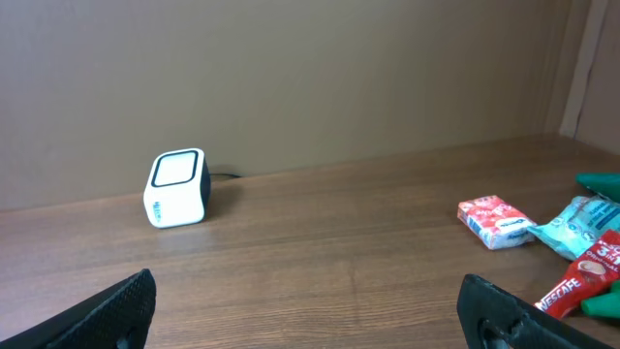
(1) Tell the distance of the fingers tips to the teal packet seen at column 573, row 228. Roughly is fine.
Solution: about 35 centimeters
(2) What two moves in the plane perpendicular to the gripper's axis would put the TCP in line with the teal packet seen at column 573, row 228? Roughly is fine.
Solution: 27 centimeters to the right and 11 centimeters down
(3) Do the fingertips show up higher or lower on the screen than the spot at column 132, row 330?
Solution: higher
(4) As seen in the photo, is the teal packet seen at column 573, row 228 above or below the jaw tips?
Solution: above
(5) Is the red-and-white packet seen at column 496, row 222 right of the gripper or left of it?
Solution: right
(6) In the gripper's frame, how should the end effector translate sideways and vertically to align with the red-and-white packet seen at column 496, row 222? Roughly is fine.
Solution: 22 centimeters to the right and 13 centimeters down
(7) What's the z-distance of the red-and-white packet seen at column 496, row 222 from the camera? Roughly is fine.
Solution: about 36 centimeters
